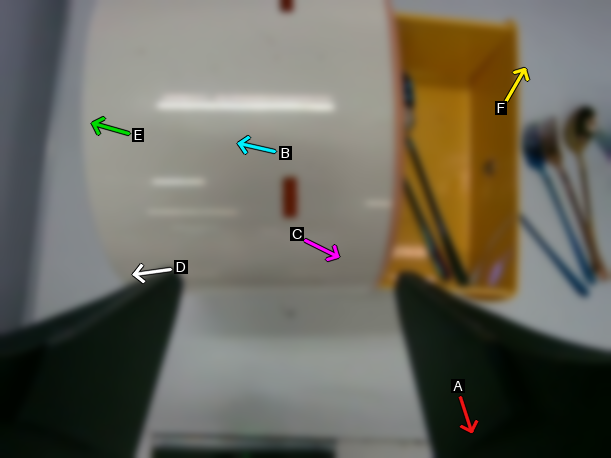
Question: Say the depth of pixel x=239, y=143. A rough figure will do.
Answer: 192 millimetres

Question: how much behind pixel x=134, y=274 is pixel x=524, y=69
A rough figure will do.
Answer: 263 millimetres

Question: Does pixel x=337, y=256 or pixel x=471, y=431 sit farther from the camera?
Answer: pixel x=337, y=256

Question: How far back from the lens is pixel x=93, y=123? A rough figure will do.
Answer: 187 millimetres

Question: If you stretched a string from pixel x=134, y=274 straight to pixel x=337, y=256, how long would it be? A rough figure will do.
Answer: 118 millimetres

